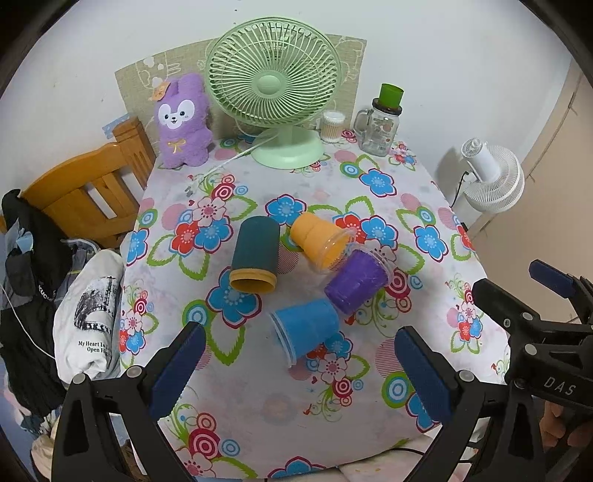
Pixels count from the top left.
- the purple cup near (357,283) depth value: 29 cm
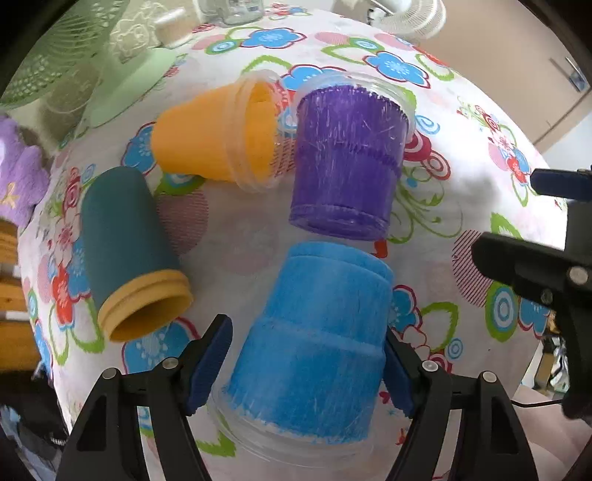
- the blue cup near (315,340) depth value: 7 cm
